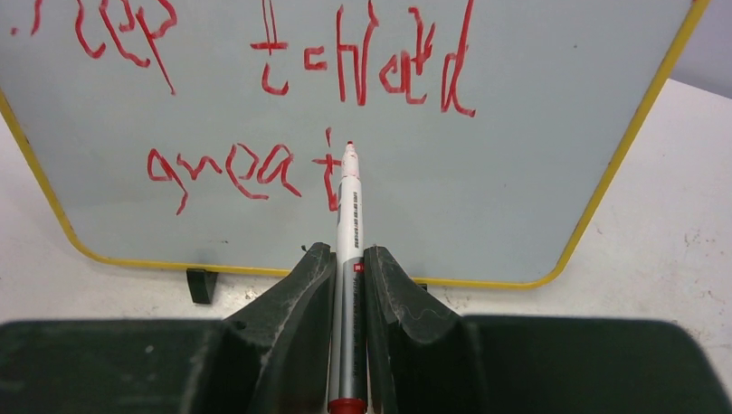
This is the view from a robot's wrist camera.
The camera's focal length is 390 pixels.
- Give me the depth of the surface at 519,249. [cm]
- Its depth is about 27.2 cm.
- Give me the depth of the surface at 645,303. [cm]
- Its depth is about 31.6 cm.
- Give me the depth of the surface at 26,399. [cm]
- Its depth is about 2.8 cm.
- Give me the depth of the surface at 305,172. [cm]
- Its depth is about 23.8 cm.
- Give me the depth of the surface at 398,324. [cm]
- Its depth is about 7.2 cm.
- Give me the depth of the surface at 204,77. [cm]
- Its depth is about 20.3 cm.
